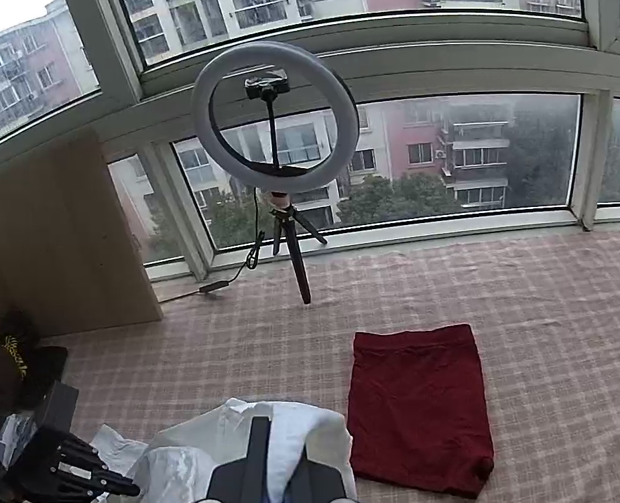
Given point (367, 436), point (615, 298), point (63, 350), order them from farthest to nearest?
1. point (63, 350)
2. point (615, 298)
3. point (367, 436)

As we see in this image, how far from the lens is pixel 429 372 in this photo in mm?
605

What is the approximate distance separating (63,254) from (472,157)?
89.3 cm

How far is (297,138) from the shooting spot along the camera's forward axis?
2.562 ft

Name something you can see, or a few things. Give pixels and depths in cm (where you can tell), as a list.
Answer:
- checked cloth (611, 357): 55.7 cm
- wooden board (55, 244): 76.7 cm
- folded dark red garment (420, 404): 56.3 cm
- white shirt (175, 465)
- tripod (276, 143)

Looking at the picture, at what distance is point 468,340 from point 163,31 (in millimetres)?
762

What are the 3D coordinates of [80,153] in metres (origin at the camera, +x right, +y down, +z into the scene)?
(-0.426, -0.204, 0.685)

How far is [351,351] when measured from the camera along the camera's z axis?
0.688 metres

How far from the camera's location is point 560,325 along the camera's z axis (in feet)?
2.093

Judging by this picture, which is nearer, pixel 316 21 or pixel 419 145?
pixel 316 21

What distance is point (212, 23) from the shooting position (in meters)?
0.658

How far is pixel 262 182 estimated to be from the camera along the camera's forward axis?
68.0cm

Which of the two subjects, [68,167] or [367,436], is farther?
[68,167]

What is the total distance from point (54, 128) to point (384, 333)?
74.3 cm

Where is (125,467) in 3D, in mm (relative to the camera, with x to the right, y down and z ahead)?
(-297, 340, 548)

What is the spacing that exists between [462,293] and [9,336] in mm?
1002

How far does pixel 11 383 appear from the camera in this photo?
2.264 feet

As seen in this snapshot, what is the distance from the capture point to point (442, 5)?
62.9 centimetres
